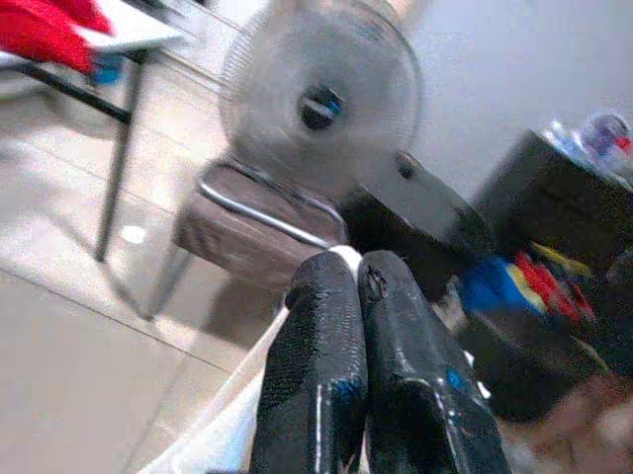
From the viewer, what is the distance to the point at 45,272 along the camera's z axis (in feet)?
3.673

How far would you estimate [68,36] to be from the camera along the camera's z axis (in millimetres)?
548

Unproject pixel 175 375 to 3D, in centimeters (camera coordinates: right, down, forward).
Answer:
(-39.3, 37.1, 108.0)

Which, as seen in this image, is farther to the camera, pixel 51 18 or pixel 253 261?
pixel 253 261

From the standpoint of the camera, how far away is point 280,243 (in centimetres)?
101.5

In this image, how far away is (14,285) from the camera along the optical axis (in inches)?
41.01

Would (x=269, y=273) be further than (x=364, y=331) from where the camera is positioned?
Yes

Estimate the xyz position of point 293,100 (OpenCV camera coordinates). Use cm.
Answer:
(-6.3, -32.7, 93.4)

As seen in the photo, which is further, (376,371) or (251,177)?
(251,177)

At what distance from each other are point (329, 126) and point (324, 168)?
12.5cm

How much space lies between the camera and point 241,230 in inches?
38.87

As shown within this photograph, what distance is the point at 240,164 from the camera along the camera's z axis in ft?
3.911

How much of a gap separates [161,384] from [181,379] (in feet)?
0.177

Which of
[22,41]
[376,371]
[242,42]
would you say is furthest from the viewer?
[242,42]

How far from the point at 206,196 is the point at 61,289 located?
0.508m

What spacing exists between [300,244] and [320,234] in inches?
3.90

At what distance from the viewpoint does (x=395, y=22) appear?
3.044 feet

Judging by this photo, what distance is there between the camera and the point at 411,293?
0.242 feet

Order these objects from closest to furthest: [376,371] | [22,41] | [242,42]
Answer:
[376,371] < [22,41] < [242,42]

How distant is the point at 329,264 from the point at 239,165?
115.6cm

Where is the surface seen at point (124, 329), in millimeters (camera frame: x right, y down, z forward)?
(-546, 251, 1107)

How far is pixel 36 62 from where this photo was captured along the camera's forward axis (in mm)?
537

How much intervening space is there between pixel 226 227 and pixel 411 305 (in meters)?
0.942
